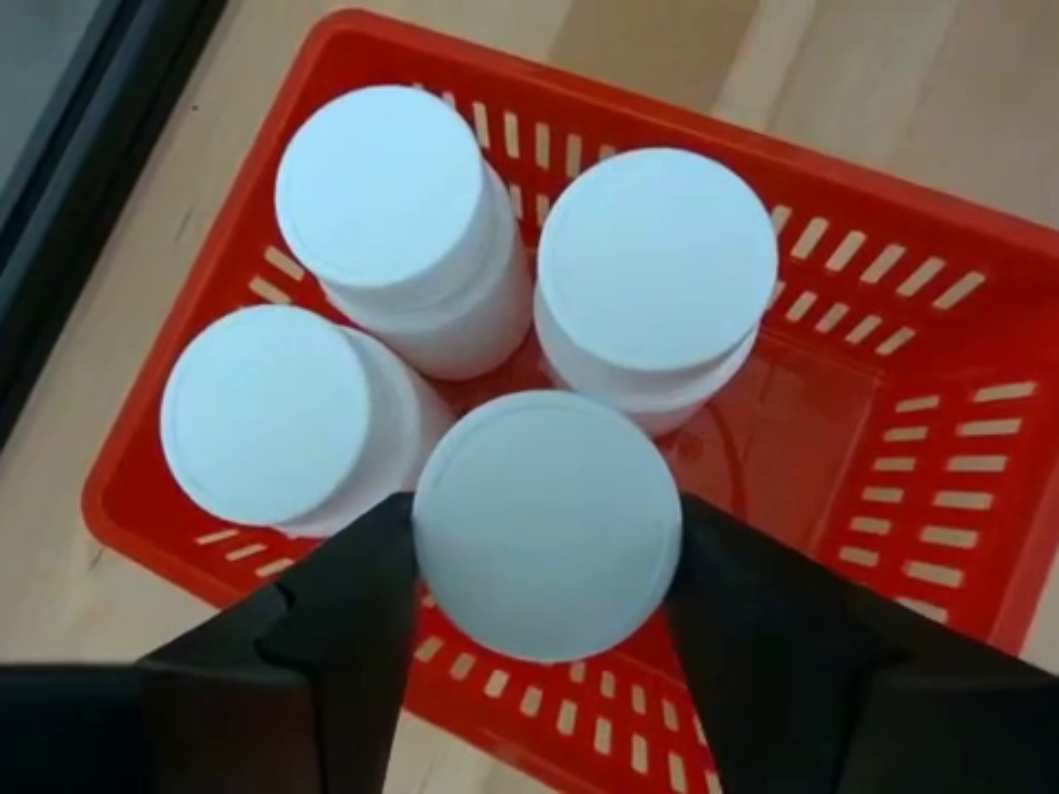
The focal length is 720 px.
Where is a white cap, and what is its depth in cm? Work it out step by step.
Pixel: (548, 510)
Edge pixels: (547, 391), (547, 660)
Apparent size = 660 - 391 = 269 px
Real size ≈ 3.5 cm
Depth = focal length * real size / apparent size = 720 * 3.5 / 269 = 9.4 cm
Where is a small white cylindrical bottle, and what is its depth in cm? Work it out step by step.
Pixel: (303, 422)
Edge pixels: (234, 520), (352, 329)
Apparent size = sqrt((352 - 234)^2 + (520 - 329)^2) = 225 px
Real size ≈ 3.2 cm
Depth = focal length * real size / apparent size = 720 * 3.2 / 225 = 10.2 cm
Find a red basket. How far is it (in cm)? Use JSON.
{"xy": [896, 437], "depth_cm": 15.0}
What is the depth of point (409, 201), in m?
0.106
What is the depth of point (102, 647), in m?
0.183
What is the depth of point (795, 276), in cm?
14.3
